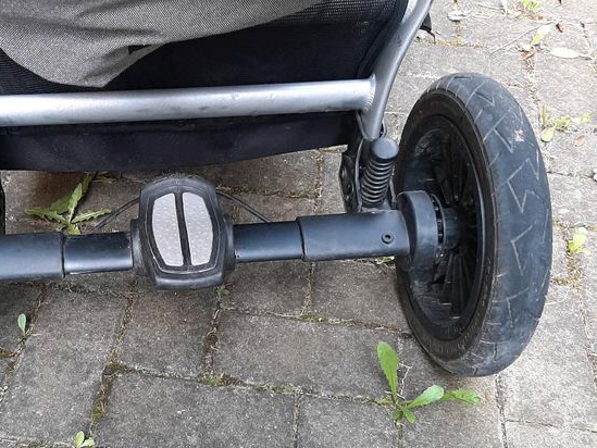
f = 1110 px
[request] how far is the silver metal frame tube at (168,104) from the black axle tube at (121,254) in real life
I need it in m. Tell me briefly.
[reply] I get 0.150m.
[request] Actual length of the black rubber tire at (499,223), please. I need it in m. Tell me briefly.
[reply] Somewhere around 0.259m.
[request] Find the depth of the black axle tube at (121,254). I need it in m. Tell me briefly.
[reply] Approximately 0.999m.
